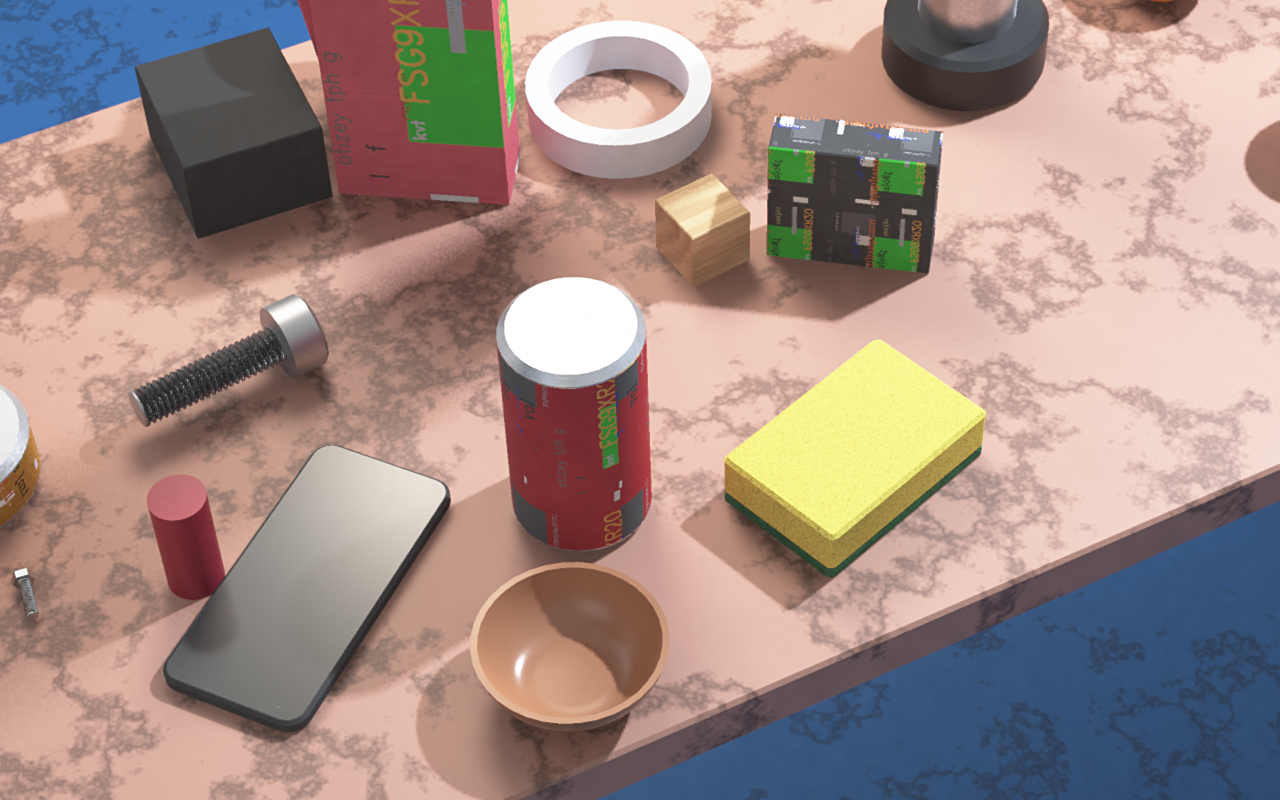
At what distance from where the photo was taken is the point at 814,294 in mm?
1325

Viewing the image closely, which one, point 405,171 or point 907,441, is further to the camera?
point 405,171

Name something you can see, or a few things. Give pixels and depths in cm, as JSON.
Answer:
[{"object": "bolt", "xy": [26, 591], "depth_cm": 120.2}, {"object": "can", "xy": [576, 412], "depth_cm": 114.1}]

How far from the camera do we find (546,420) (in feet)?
3.765

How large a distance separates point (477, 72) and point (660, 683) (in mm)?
334

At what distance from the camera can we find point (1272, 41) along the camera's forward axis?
1.445m

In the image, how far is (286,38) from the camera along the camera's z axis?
2399 millimetres

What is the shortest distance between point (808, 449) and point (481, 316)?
0.658 feet

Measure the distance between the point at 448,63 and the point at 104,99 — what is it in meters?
1.119

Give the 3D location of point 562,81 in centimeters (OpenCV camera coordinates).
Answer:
(-4.2, -17.4, 142.8)

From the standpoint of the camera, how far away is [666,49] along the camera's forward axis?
1419 mm

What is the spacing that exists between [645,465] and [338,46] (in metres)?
0.277

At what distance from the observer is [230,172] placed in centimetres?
133.9

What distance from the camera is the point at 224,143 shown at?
133.6 centimetres

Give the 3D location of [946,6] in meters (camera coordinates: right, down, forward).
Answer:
(0.162, -0.208, 1.384)

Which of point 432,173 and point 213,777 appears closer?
point 213,777

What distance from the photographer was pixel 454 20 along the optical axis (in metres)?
1.282

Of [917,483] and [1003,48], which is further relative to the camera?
[1003,48]
